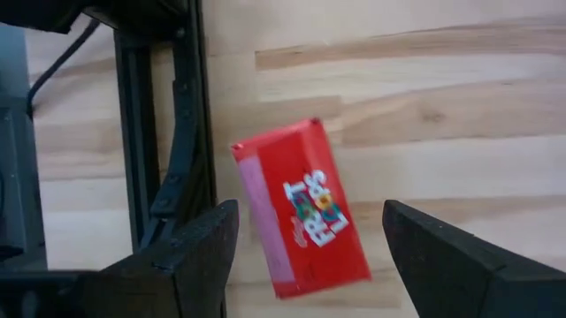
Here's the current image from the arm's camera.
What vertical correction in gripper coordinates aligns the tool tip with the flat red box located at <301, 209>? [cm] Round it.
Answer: The up/down offset of the flat red box located at <301, 209> from the tool axis, in the end effector's frame, is 2 cm down.
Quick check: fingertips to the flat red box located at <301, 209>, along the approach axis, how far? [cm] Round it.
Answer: In the pointing direction, the distance still to close between the jaws and the flat red box located at <301, 209> is 4 cm.
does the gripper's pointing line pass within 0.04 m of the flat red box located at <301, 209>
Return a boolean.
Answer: True
